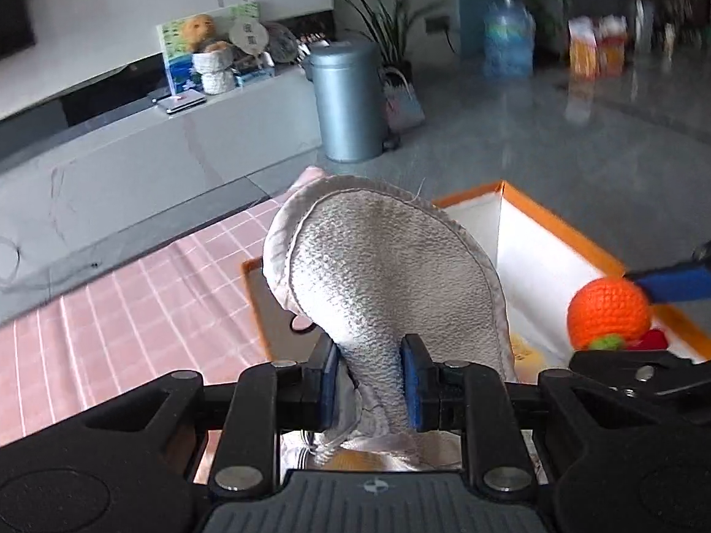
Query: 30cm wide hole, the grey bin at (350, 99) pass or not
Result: Yep
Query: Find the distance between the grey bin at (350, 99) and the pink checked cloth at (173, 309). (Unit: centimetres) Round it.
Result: I get 118cm.
